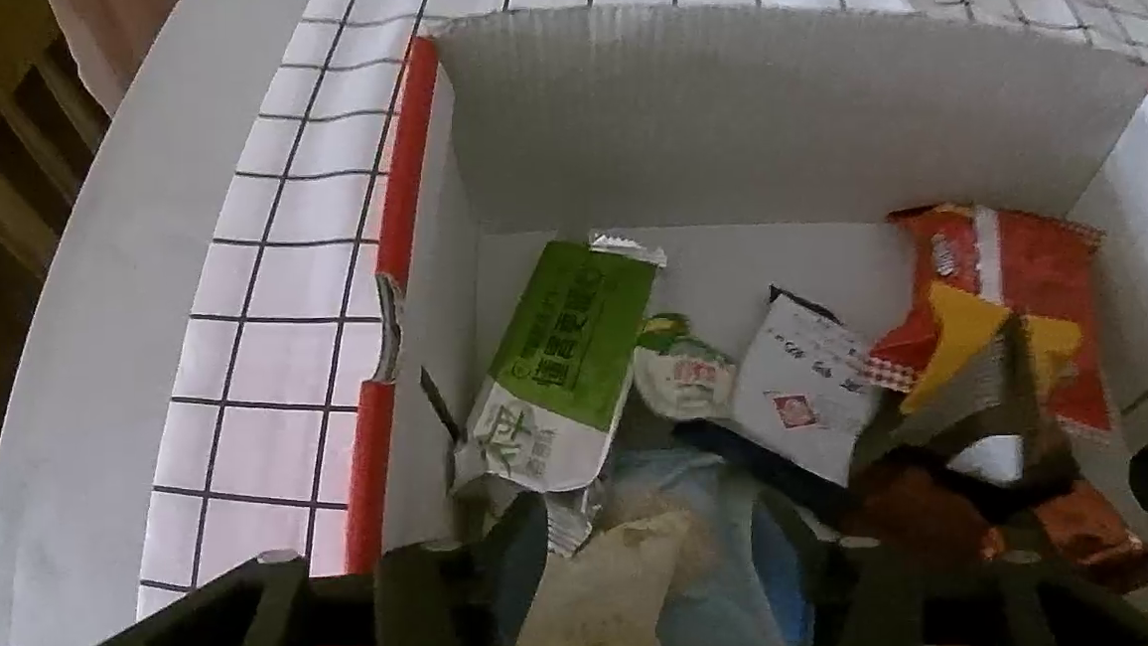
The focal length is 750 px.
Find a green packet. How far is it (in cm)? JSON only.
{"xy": [550, 403], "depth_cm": 23.2}
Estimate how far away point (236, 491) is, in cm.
24.8
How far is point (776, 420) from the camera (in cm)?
24.8
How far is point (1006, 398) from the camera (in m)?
0.186
